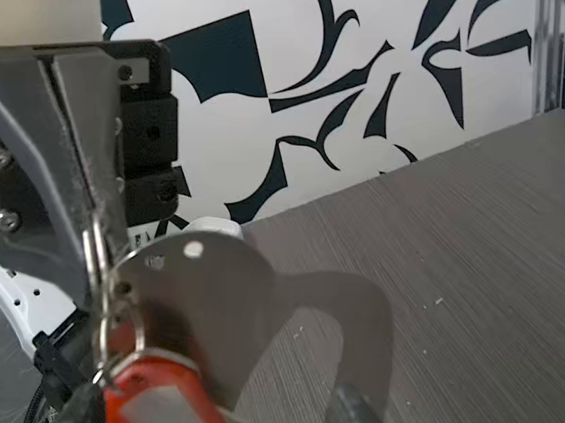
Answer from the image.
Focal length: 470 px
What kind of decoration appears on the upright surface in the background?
It bears dark, curved and angular shapes on a white ground.
From where the camera sits, does the surface at <101, 308> lie nearer than the surface at <36, 220>? Reply YES or NO.
YES
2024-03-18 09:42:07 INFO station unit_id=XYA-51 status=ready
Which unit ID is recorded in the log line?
XYA-51
Is the surface at <550, 229> nearer to the point the photo was taken from than the spot seen at <169, 420>? Reply YES or NO.
NO
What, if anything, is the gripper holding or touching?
The gripper is holding thin metal rings with a red-edged tag hanging from them.
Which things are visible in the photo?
Gripper, metal rings, red-edged tag, grey surface, patterned wall
